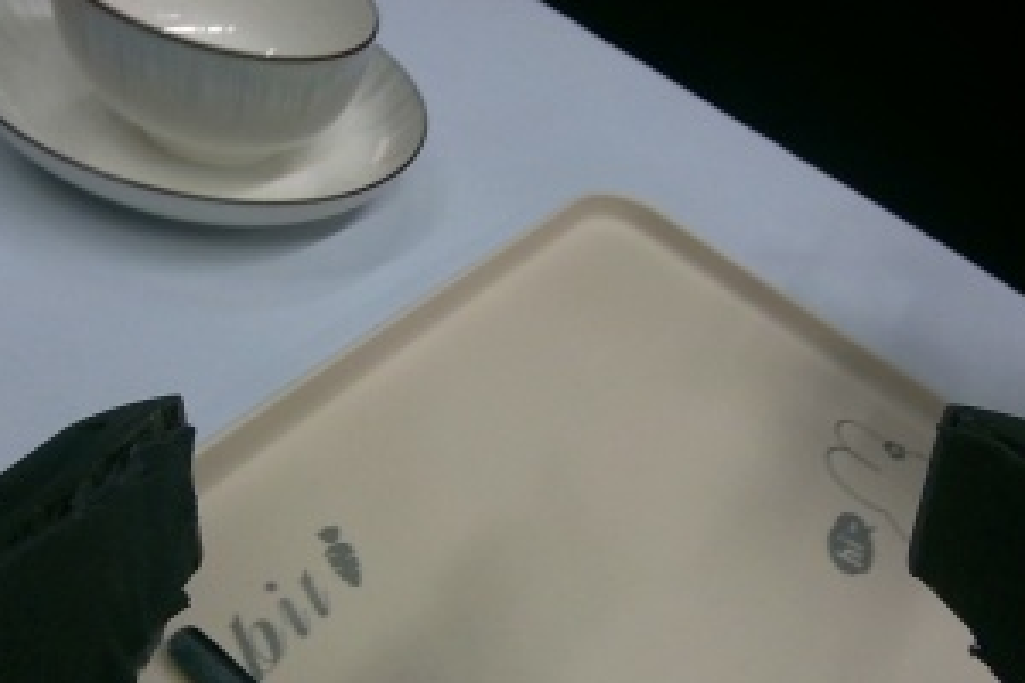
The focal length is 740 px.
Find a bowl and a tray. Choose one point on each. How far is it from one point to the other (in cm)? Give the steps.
Bowl: at (227, 70), depth: about 24.1 cm
Tray: at (551, 582), depth: about 22.9 cm
Gap in the image plane: about 19.4 cm
Depth gap = 24.1 - 22.9 = 1.2 cm
Straight-line distance = sqrt(gap in the image plane^2 + depth gap^2) = sqrt(19.4^2 + 1.2^2) = 19.4 cm
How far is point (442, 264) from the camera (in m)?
0.319
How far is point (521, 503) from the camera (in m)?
0.244
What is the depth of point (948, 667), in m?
0.256
